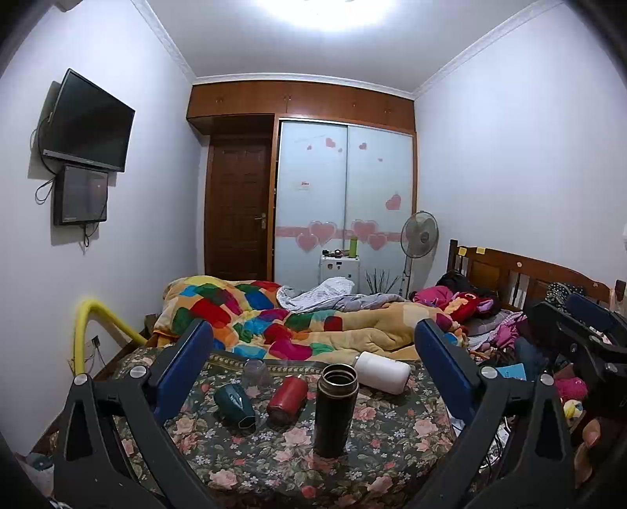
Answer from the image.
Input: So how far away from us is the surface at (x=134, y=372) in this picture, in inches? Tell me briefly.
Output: Roughly 2.6 in from the viewpoint.
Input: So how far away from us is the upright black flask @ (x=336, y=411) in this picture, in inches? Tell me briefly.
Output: Roughly 11.9 in from the viewpoint.
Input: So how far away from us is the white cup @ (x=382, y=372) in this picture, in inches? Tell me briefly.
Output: Roughly 20.0 in from the viewpoint.
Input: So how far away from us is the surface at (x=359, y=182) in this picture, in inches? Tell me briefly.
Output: Roughly 95.6 in from the viewpoint.
